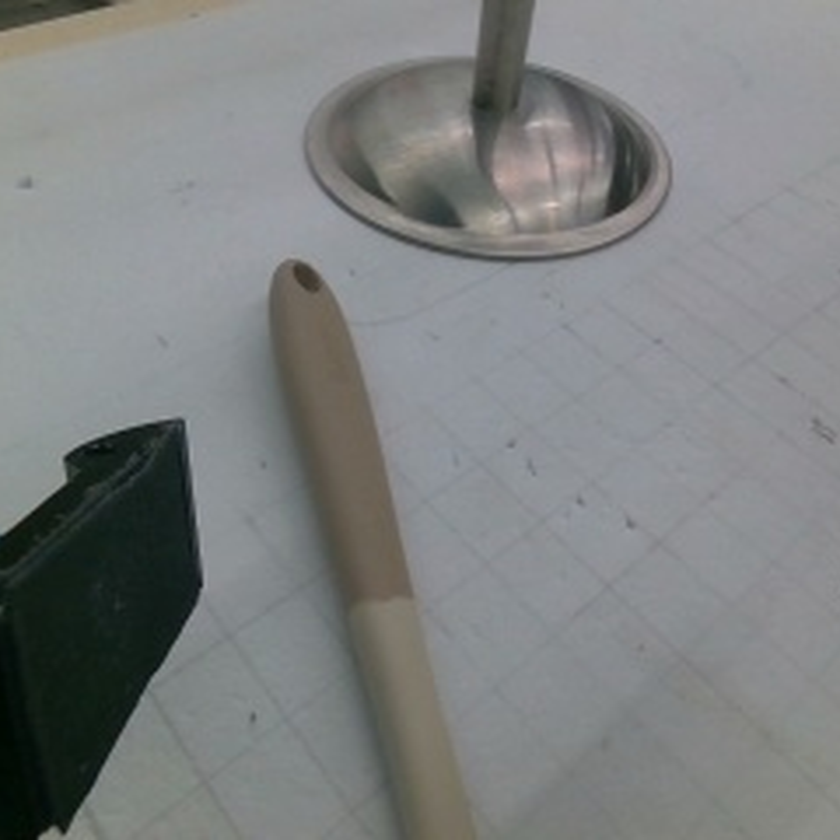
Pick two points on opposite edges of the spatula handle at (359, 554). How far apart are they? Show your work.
Real size ≈ 1.7 cm
Edge pixels: (329, 562), (400, 544)
Size in pixels = sqrt((400 - 329)^2 + (562 - 544)^2) = 73 px
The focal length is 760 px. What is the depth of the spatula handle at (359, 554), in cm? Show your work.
Depth = focal length * real size / size in pixels = 760 * 1.7 / 73 = 17.7 cm
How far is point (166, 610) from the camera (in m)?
0.082
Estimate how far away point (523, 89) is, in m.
0.334
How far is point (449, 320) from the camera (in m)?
0.246
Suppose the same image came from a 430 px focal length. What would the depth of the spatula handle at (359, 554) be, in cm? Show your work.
Depth = focal length * real size / size in pixels = 430 * 1.7 / 73 = 10.0 cm
